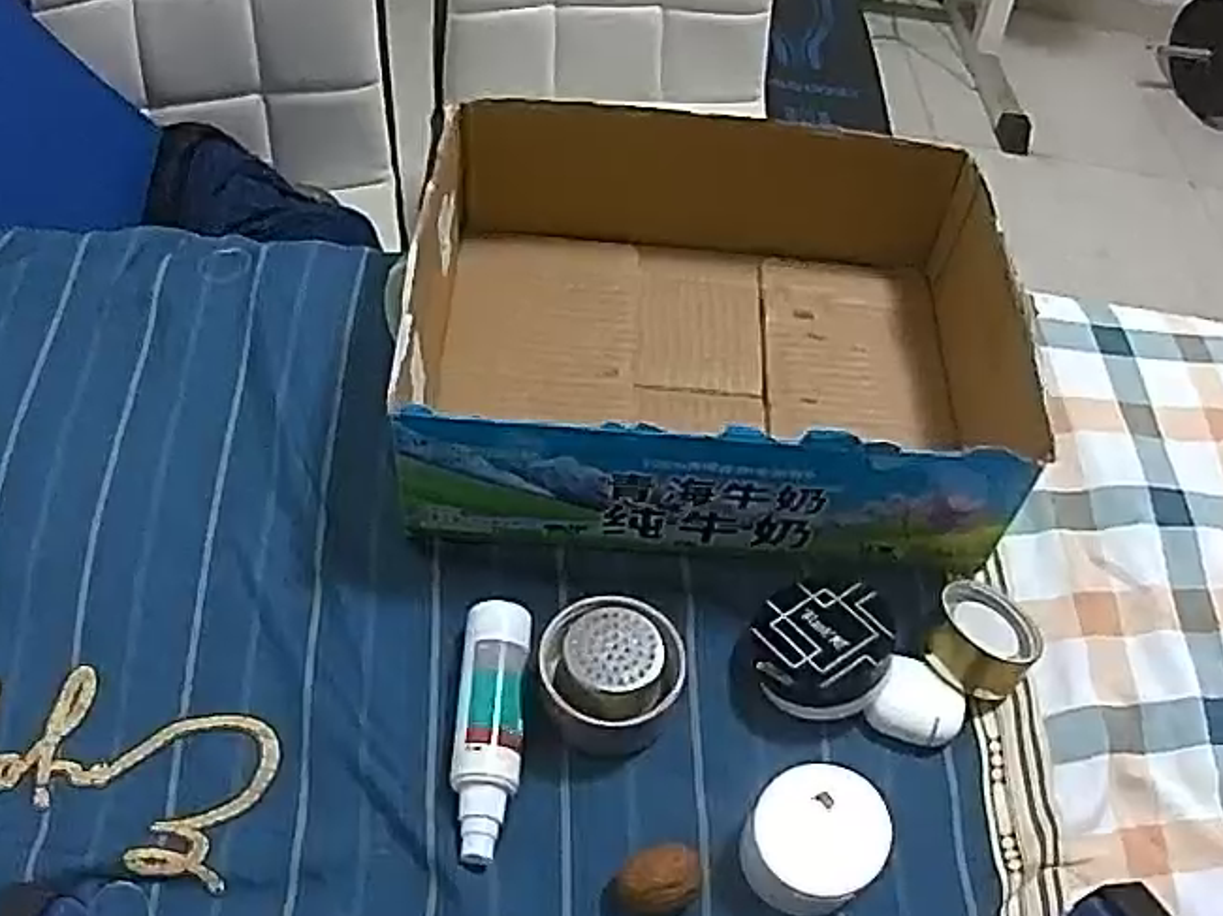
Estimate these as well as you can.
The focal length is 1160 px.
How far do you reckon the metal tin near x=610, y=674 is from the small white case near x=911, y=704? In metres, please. 0.162
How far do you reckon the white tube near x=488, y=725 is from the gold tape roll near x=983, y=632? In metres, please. 0.267
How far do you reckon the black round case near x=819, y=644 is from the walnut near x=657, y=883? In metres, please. 0.150
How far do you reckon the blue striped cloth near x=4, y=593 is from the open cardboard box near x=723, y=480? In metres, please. 0.394
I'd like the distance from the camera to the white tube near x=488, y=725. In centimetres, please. 54.8
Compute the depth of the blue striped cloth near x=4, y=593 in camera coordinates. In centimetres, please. 58.0
